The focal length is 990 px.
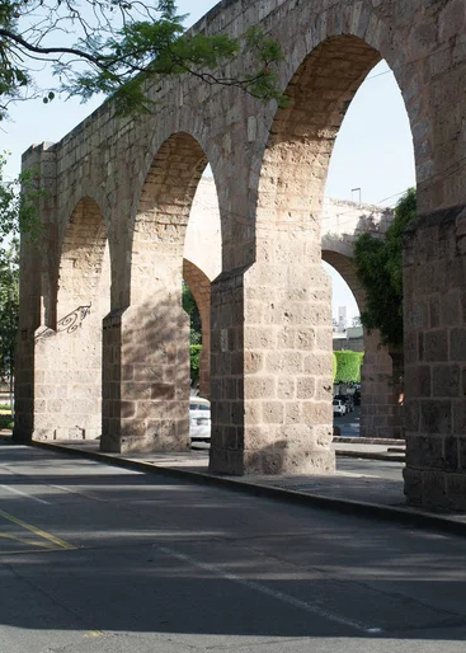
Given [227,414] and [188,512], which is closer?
[188,512]

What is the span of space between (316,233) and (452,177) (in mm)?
4253

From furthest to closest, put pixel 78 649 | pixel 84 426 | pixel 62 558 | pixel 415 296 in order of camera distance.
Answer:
1. pixel 84 426
2. pixel 415 296
3. pixel 62 558
4. pixel 78 649

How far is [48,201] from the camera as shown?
2438 cm

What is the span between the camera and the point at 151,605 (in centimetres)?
585

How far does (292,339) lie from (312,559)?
20.9ft

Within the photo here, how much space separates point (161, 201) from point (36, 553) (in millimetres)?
11395

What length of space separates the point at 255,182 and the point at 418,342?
4542 millimetres

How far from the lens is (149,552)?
774 cm

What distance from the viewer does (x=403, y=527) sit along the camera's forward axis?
29.9 ft

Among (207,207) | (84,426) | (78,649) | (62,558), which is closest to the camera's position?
(78,649)

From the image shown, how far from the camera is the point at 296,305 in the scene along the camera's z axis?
1368 cm

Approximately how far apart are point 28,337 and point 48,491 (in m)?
12.9

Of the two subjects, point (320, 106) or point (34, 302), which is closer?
point (320, 106)

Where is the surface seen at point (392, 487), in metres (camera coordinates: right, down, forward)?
(1.92, 1.93, 11.94)

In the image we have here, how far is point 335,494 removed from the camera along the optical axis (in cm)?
1096

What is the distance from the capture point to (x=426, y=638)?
5051mm

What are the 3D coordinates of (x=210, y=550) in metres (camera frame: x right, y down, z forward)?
(-0.18, 1.75, 7.79)

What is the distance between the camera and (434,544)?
814 centimetres

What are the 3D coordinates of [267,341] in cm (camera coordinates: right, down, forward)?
(46, 20, 1344)

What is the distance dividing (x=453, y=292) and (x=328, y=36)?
428 cm

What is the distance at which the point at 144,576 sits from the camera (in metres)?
6.74

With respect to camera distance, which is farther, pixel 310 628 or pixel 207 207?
pixel 207 207
